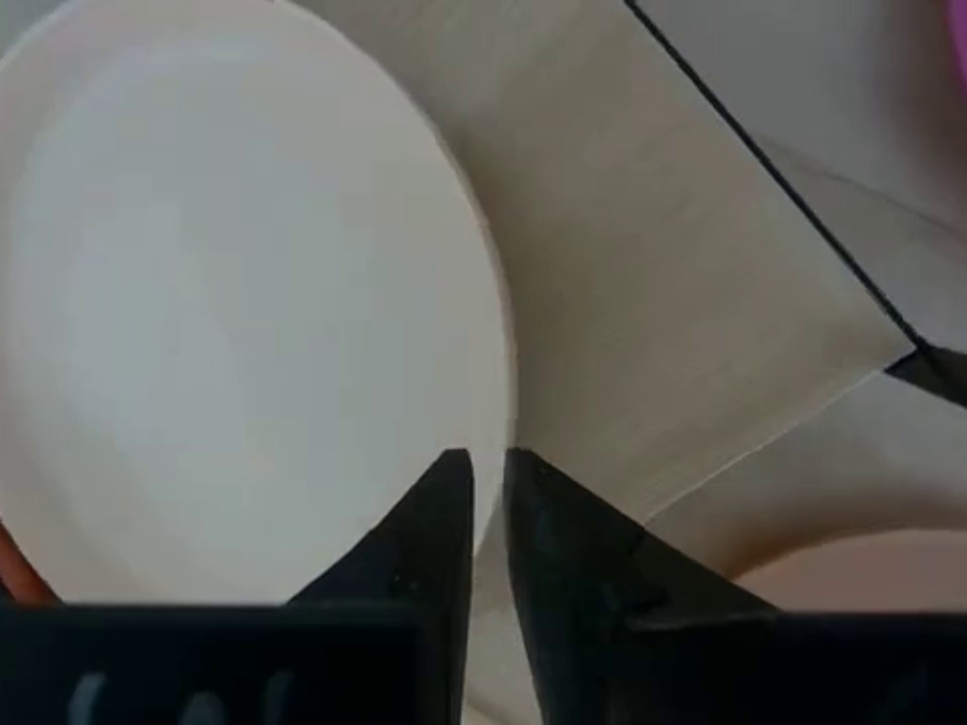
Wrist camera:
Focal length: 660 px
(1) After spinning the image a half circle, would the tan plate @ <919, 574> lie right or left of centre?
Solution: Left.
(2) If this photo were printed as a transparency, would the tan plate @ <919, 574> appear on the right or left when viewed face-up?
Solution: Right.
